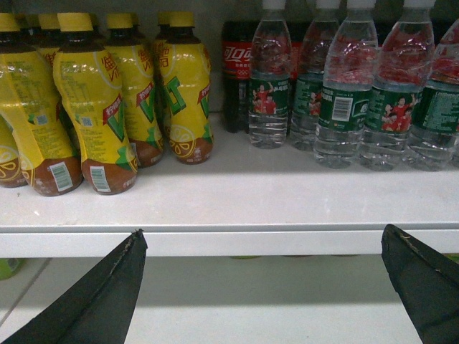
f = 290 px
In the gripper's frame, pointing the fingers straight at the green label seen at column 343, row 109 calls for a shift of 134 millimetres to the right and 43 millimetres down.
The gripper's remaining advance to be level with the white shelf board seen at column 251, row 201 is 220 millimetres.
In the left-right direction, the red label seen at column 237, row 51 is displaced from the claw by 3 millimetres to the left.
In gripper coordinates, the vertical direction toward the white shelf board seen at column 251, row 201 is down.
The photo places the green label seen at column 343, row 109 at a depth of 378 millimetres.
